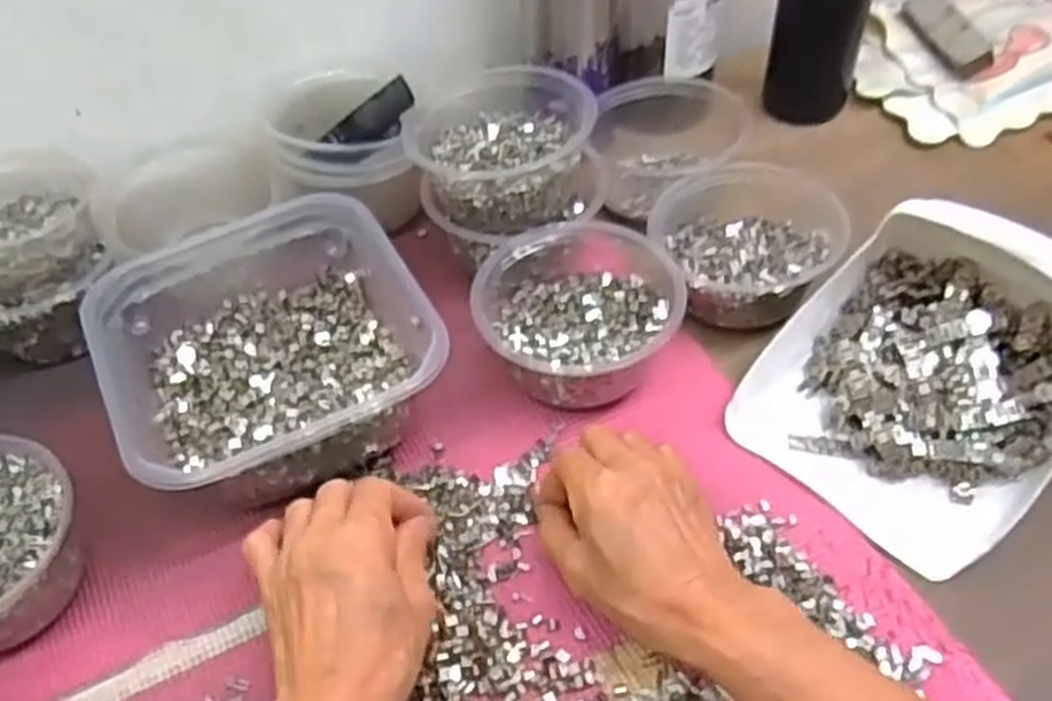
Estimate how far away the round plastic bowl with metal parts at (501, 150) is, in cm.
55.0
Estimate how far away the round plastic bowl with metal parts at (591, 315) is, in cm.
52.3
